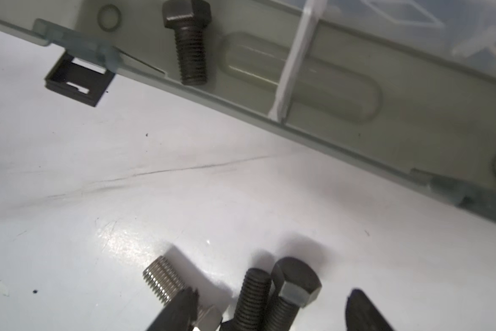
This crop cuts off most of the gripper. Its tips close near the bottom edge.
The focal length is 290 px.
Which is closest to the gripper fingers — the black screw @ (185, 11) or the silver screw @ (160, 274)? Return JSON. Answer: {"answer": "silver screw"}
